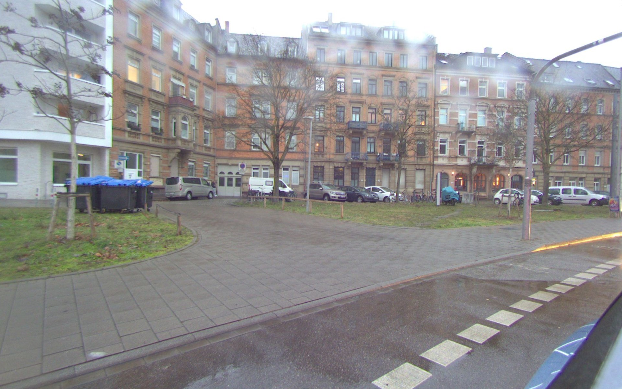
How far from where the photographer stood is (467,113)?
4049 cm

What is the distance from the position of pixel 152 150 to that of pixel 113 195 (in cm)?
1592

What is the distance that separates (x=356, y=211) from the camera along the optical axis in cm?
1683

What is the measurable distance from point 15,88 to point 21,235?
4.01m

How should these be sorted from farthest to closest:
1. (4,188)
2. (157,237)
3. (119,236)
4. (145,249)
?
(4,188), (157,237), (119,236), (145,249)

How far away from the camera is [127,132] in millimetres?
26032

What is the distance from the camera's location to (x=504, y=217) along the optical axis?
635 inches

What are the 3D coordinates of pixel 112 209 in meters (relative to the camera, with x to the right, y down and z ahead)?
(-8.76, 0.81, 14.50)

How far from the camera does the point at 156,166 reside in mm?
29149

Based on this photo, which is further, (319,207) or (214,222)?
(319,207)

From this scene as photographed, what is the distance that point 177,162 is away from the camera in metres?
31.5

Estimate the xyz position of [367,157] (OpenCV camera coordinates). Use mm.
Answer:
(7285, -3854, 38578)

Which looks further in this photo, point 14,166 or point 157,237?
point 14,166

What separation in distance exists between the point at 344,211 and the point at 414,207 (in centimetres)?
662

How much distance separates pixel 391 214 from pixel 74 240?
12.9 metres

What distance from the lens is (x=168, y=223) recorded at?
10971 mm

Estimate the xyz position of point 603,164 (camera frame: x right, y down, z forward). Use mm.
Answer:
(39188, -3331, 42480)

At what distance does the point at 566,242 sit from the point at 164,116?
30.0 metres

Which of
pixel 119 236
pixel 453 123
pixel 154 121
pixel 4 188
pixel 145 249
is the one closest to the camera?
pixel 145 249

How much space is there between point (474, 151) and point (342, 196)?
24604 millimetres

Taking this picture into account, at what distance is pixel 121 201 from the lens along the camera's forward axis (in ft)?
45.4

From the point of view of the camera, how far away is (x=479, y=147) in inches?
1587

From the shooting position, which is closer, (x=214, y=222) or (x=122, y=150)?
(x=214, y=222)
